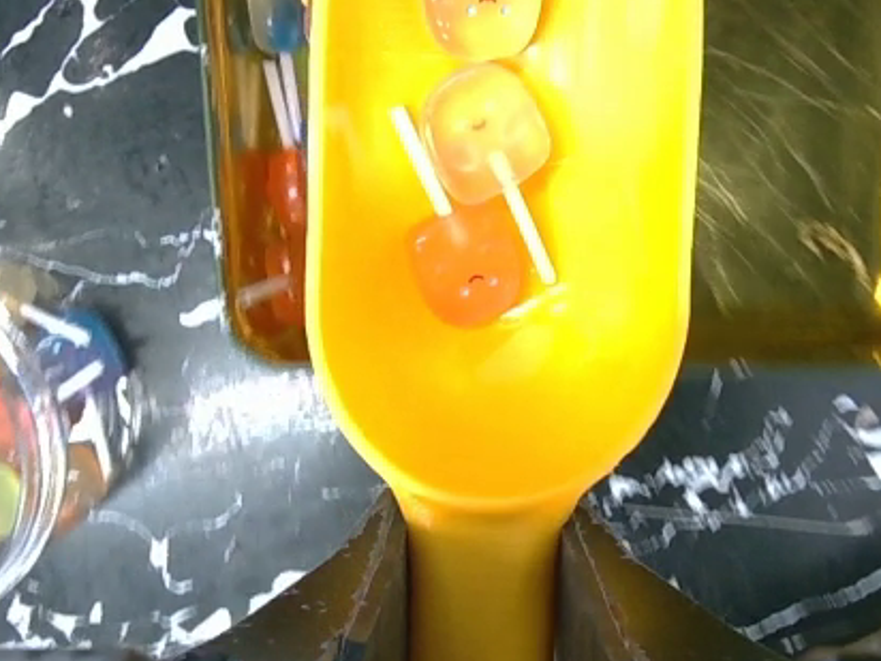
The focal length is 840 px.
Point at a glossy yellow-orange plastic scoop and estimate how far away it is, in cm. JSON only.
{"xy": [492, 424], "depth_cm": 12.0}
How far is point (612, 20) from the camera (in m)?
0.116
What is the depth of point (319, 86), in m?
0.116
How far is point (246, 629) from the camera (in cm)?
8.8
